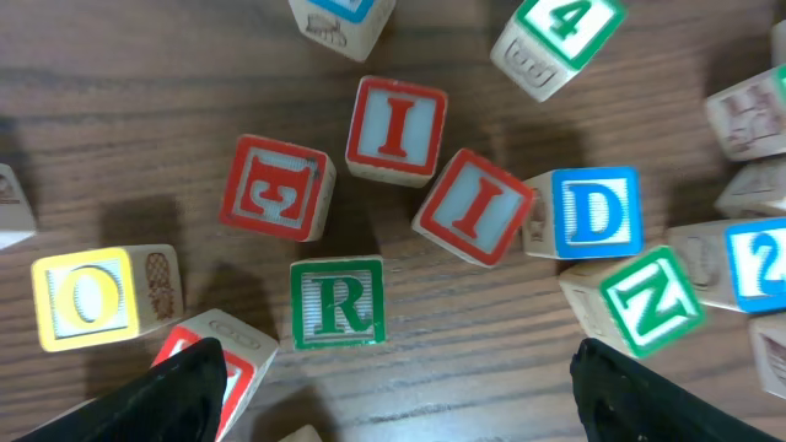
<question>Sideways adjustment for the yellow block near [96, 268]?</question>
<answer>9.4 cm left.</answer>
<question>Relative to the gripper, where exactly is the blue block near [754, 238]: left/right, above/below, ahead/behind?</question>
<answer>12.3 cm right, 0.7 cm up, 4.8 cm forward.</answer>
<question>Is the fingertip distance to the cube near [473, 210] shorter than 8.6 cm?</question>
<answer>Yes.</answer>
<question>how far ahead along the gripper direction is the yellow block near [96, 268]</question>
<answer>~3.4 cm.</answer>
